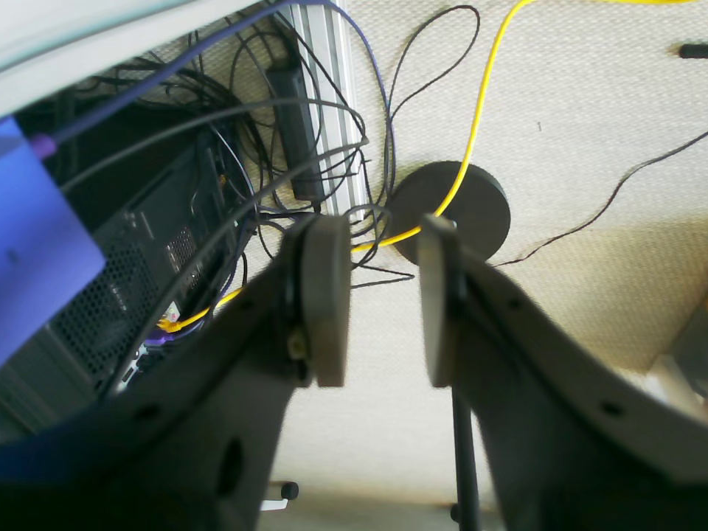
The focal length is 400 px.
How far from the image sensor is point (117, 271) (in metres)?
0.43

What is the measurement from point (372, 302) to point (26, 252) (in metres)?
0.78

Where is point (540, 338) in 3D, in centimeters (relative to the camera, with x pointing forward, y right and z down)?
(6.8, 3.3, 1.3)

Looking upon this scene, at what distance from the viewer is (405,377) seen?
3.427 ft

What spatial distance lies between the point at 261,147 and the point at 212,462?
2.106 ft

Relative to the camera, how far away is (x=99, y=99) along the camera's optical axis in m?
0.64

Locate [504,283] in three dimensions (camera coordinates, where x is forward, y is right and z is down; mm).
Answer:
(84, 32, 4)

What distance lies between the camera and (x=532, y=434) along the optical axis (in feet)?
0.21

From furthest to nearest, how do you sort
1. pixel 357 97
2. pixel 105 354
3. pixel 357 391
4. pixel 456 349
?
pixel 357 391 → pixel 357 97 → pixel 105 354 → pixel 456 349

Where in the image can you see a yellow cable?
(477, 116)

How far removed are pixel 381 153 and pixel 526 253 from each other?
33.0 centimetres

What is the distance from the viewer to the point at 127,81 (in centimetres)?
61.7

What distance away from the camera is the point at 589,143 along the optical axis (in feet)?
1.93

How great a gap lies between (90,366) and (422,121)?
1.687ft

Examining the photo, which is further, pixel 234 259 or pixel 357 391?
pixel 357 391

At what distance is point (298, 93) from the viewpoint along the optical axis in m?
0.57

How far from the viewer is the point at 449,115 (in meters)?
0.59

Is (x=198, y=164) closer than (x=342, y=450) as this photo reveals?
Yes
